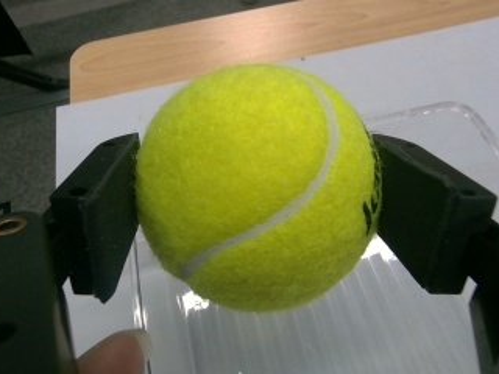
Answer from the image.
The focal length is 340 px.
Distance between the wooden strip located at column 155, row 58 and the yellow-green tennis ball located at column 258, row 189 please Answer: 288 mm.
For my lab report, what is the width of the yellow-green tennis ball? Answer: 67 mm.
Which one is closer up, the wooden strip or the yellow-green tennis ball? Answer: The yellow-green tennis ball.
